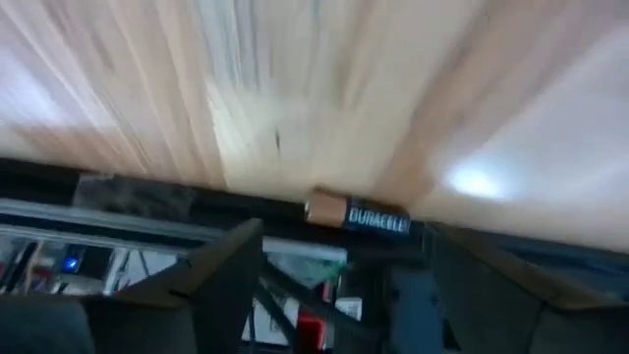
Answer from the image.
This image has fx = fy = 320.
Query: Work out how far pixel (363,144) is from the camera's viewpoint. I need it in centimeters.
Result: 11.4 cm
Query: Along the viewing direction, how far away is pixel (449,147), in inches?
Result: 4.3 in
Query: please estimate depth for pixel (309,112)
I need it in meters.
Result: 0.101 m
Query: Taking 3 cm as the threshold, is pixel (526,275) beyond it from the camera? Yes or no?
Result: yes
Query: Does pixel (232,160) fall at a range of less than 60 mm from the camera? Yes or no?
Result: no
